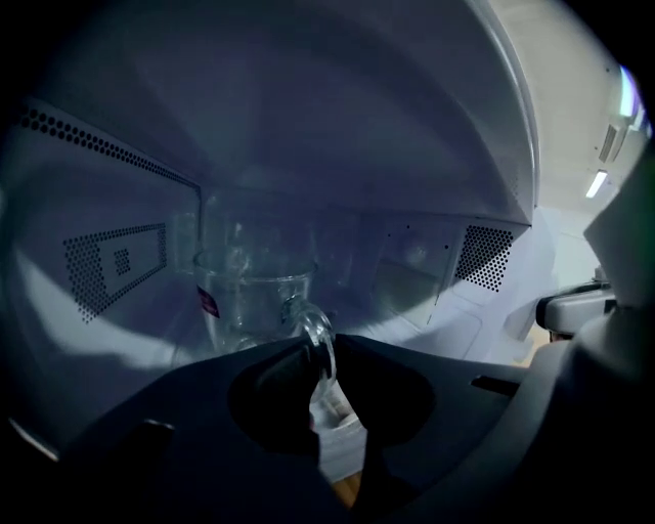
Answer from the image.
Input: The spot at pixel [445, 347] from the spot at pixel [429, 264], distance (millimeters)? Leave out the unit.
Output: 105
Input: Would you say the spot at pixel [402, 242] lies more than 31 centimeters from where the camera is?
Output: No.
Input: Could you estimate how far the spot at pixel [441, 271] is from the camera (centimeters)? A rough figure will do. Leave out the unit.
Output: 16
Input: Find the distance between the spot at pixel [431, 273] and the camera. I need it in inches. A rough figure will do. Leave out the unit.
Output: 7
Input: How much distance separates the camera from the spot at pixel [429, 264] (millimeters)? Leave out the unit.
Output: 176
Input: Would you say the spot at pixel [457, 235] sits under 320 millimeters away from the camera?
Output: Yes.
